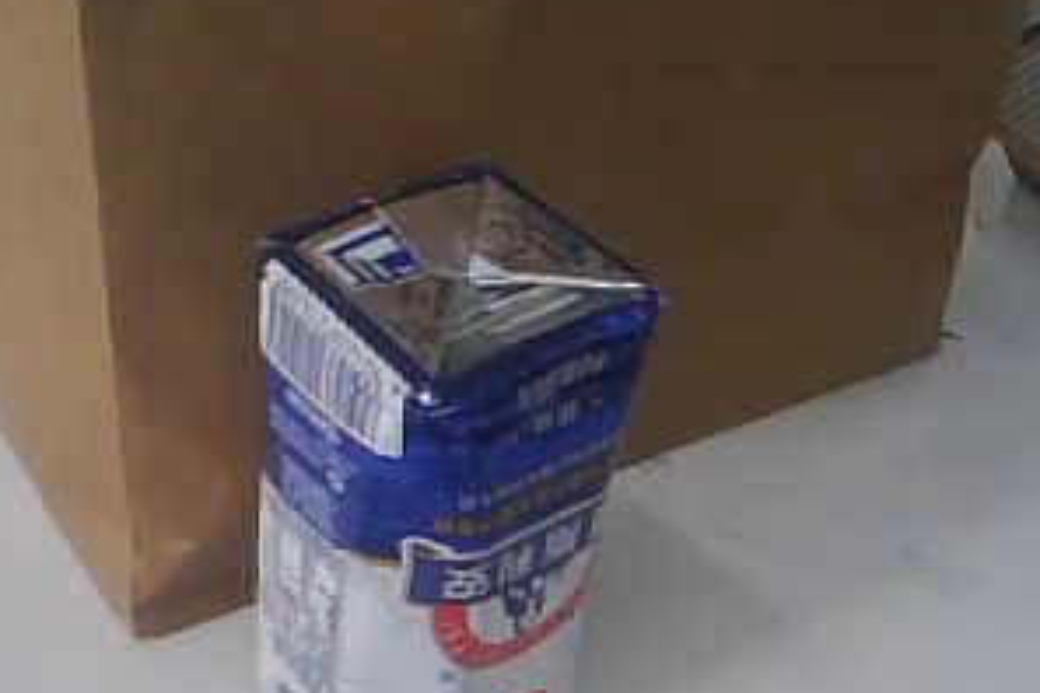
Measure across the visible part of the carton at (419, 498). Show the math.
Actual size: about 5.4 cm
Edges: (260, 498), (604, 498)
Size in the image = 604 - 260 = 344 px
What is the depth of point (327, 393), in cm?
24.4
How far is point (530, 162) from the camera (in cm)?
28.9
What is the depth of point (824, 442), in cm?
39.6
